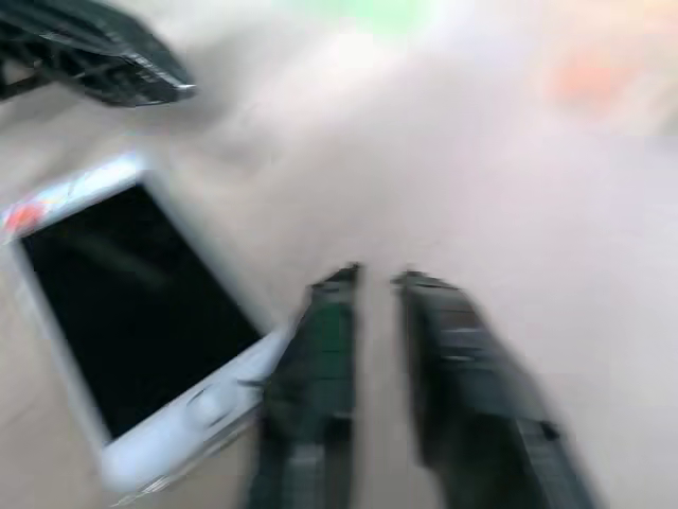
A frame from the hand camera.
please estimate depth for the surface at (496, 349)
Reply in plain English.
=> The surface at (496, 349) lies at roughly 67 millimetres from the camera.
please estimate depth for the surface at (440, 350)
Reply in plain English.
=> The surface at (440, 350) lies at roughly 66 millimetres from the camera.
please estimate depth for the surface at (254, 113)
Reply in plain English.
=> The surface at (254, 113) lies at roughly 185 millimetres from the camera.
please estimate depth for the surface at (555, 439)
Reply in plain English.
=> The surface at (555, 439) lies at roughly 57 millimetres from the camera.
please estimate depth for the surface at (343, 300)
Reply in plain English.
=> The surface at (343, 300) lies at roughly 78 millimetres from the camera.
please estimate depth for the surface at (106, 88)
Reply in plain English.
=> The surface at (106, 88) lies at roughly 140 millimetres from the camera.
